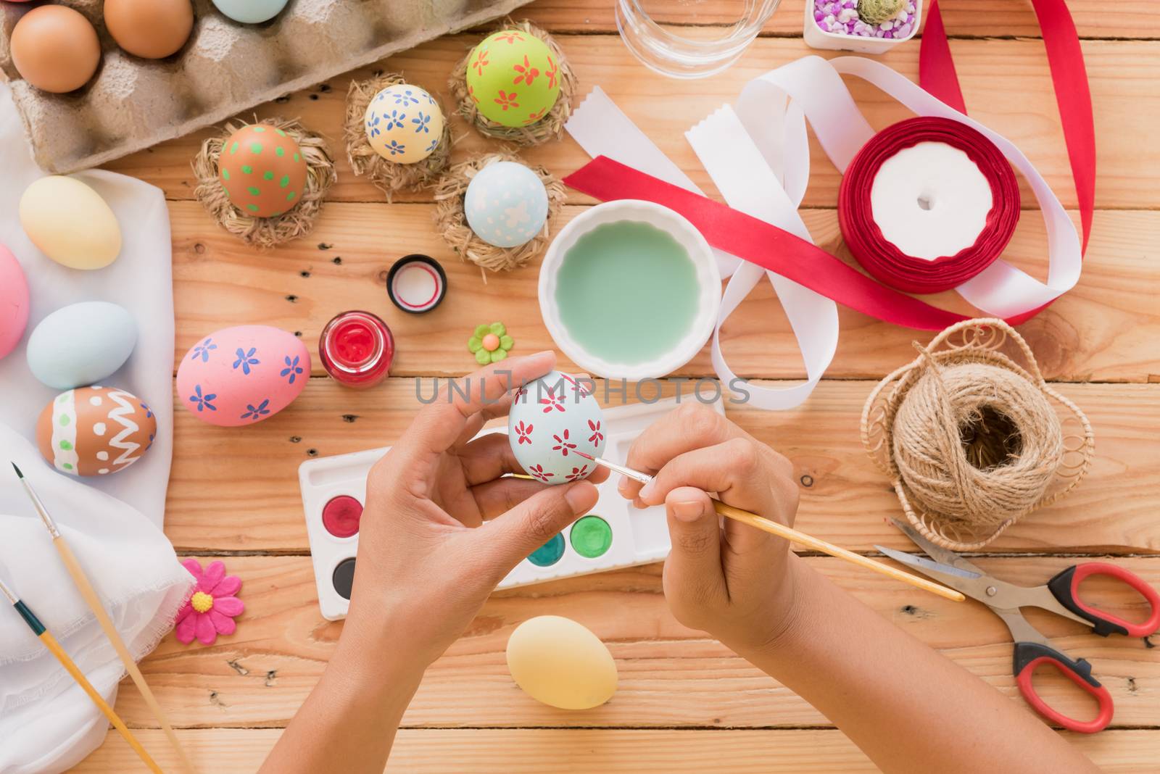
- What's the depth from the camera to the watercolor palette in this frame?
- From the lens, the watercolor palette is about 0.579 meters away.
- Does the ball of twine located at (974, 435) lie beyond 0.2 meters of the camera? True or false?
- True.
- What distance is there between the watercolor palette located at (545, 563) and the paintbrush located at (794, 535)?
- The direct distance between the watercolor palette located at (545, 563) and the paintbrush located at (794, 535) works out to 0.198 meters.
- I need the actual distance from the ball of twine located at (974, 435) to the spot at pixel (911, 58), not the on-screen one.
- The spot at pixel (911, 58) lies at a distance from the ball of twine located at (974, 435) of about 0.228 meters.
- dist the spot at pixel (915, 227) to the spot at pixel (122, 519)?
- The spot at pixel (915, 227) and the spot at pixel (122, 519) sit about 0.471 meters from each other.
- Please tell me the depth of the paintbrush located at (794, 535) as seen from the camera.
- From where the picture was taken, the paintbrush located at (794, 535) is about 0.415 meters away.
